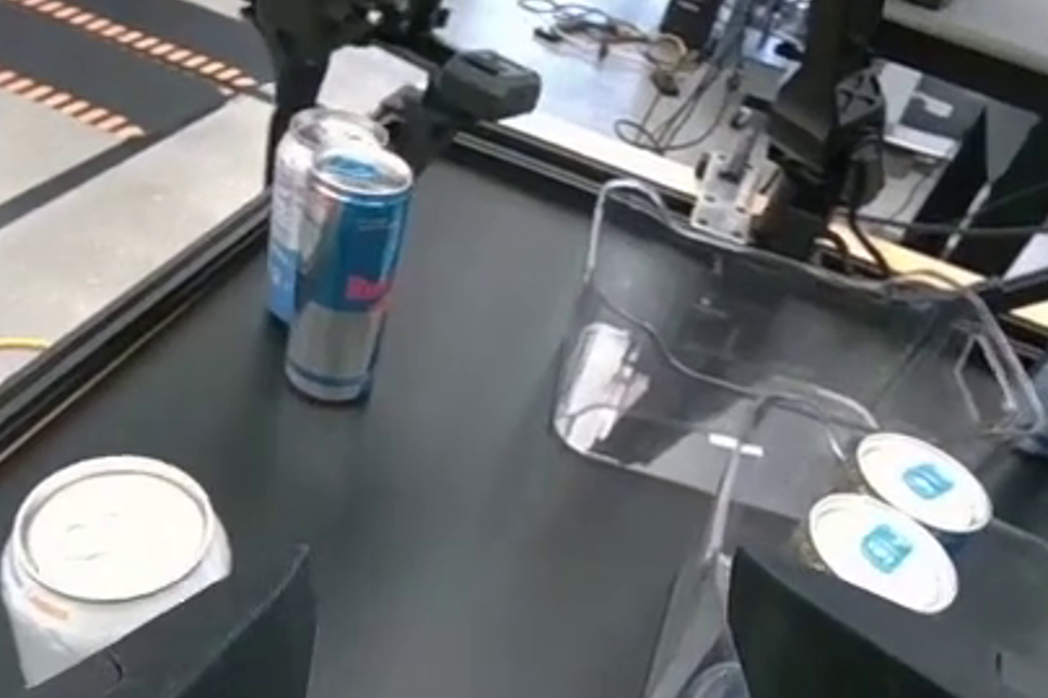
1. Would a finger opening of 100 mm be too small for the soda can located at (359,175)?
Nope
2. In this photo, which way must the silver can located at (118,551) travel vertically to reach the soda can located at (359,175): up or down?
Up
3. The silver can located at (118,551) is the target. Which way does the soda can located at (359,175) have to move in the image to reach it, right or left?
Left
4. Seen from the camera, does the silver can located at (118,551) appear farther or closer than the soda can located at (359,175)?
Closer
